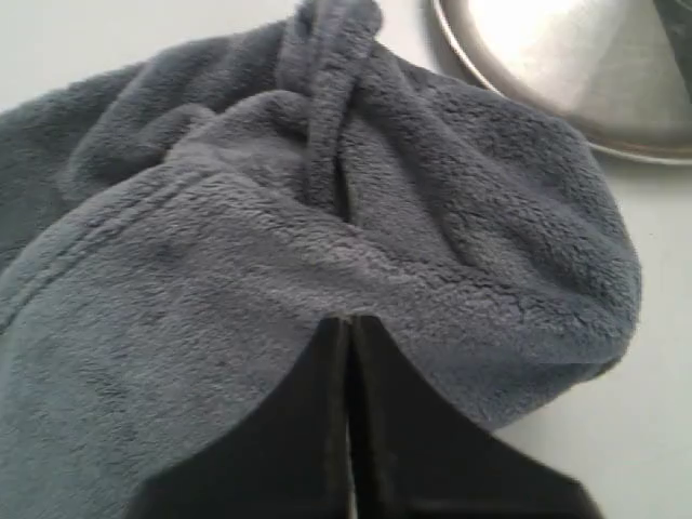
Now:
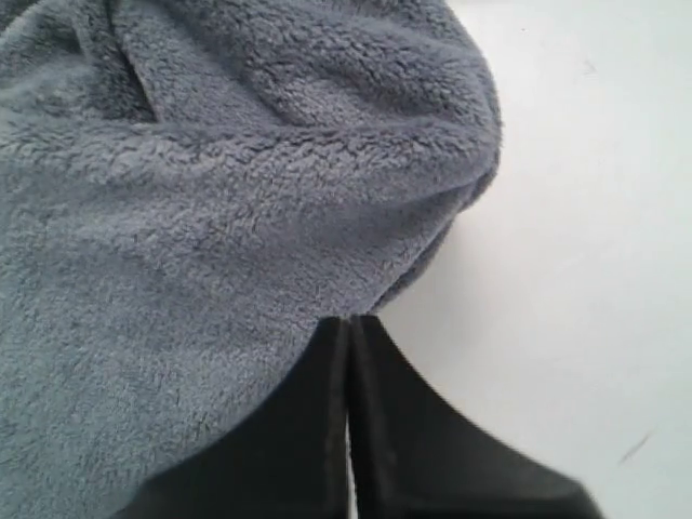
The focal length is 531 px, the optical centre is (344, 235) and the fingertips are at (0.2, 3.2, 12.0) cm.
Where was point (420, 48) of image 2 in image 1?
[595, 241]
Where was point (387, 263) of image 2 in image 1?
[509, 408]
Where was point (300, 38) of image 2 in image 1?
[500, 202]
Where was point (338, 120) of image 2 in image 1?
[507, 273]
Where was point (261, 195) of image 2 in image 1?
[435, 317]
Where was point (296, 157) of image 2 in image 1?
[475, 297]
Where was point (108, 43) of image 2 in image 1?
[332, 149]
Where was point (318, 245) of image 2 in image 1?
[458, 373]
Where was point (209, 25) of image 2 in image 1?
[427, 168]
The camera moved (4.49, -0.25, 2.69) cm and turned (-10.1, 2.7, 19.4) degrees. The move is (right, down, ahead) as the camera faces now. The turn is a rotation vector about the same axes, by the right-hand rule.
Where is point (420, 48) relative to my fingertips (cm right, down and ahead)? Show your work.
In image 1: (595, 241)
Lens distortion: small
With the camera's turn undone = (595, 241) rotated by (10.1, -2.7, -19.4) degrees = (544, 68)
Disparity in x = 544 - 420 = 124 px
Pixels from centre = 544 - 344 = 200 px
Depth = (focal length × move right - pixels from centre × move ahead) / disparity = (531 × 4.49 - 200 × 2.69) / 124 = (2384.19 - 538) / 124 = 1846.19 / 124 = 14.9 cm
Right of the camera = (x - centre x) × depth / focal length = (420 - 344) × 14.9 / 531 = 2.1 cm
Down from the camera = (y - centre y) × depth / focal length = (48 - 235) × 14.9 / 531 = -5.2 cm
Offset = (right, down, depth) - fingertips = (2.1, -5.2, 14.9) - (0.2, 3.2, 12.0) = (1.9, -8.4, 2.9) cm
Between the fingers? no
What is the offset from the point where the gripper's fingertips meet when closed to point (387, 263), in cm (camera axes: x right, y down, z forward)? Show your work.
In image 1: (509, 408)
Lens distortion: small
With the camera's turn undone = (509, 408) rotated by (10.1, -2.7, -19.4) degrees = (508, 252)
Disparity in x = 508 - 387 = 121 px
Pixels from centre = 508 - 344 = 164 px
Depth = (focal length × move right - pixels from centre × move ahead) / disparity = (531 × 4.49 - 164 × 2.69) / 121 = (2384.19 - 441.16) / 121 = 1943.03 / 121 = 16.1 cm
Right of the camera = (x - centre x) × depth / focal length = (387 - 344) × 16.1 / 531 = 1.3 cm
Down from the camera = (y - centre y) × depth / focal length = (263 - 235) × 16.1 / 531 = 0.8 cm
Offset = (right, down, depth) - fingertips = (1.3, 0.8, 16.1) - (0.2, 3.2, 12.0) = (1.1, -2.4, 4.1) cm
Between the fingers? no
